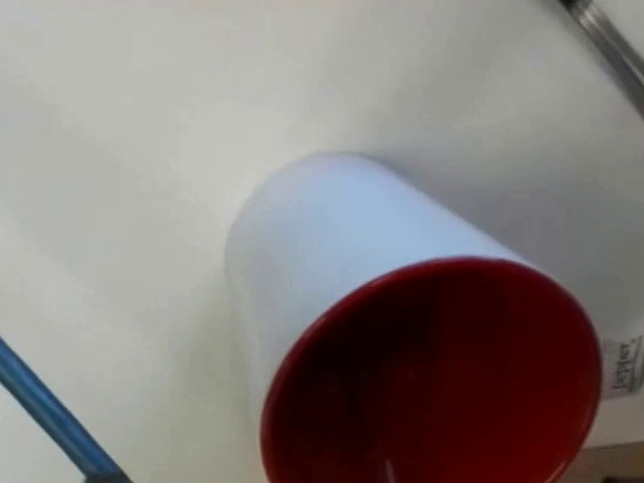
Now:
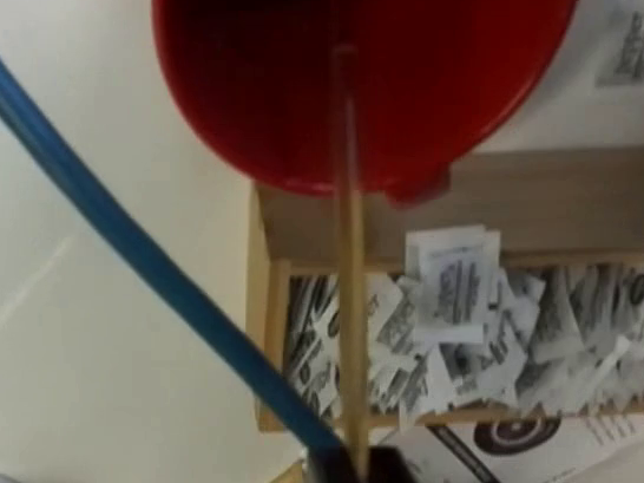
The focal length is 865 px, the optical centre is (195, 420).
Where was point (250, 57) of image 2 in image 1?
[319, 434]
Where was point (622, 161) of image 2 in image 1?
[631, 458]
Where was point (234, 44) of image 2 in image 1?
[305, 427]
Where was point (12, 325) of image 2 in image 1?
out of view
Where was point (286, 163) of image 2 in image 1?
out of view
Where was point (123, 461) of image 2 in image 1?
out of view
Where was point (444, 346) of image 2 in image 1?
out of view
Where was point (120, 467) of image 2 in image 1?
out of view
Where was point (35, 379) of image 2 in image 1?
out of view
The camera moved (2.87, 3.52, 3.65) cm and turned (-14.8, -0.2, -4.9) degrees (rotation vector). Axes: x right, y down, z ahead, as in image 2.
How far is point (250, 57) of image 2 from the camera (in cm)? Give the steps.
Match in image 1: (319, 434)
Lens distortion: small
Without the rotation = (319, 434) rotated by (14.8, 0.2, 4.9) degrees = (334, 218)
Disparity in y = 218 - 57 = 161 px
Pixels from centre = 218 - 420 = -202 px
Depth = (focal length · move down - pixels from centre · move ahead) / disparity = (865 · 3.52 - (-202) · 3.65) / 161 = (3044.8 - (-737.3)) / 161 = 3782.1 / 161 = 23.5 cm
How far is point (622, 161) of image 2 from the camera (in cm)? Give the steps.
Match in image 1: (631, 458)
Lens distortion: small
Without the rotation = (631, 458) rotated by (14.8, 0.2, 4.9) degrees = (647, 270)
Disparity in y = 270 - 161 = 109 px
Pixels from centre = 270 - 420 = -150 px
Depth = (focal length · move down - pixels from centre · move ahead) / disparity = (865 · 3.52 - (-150) · 3.65) / 109 = (3044.8 - (-547.5)) / 109 = 3592.3 / 109 = 33.0 cm
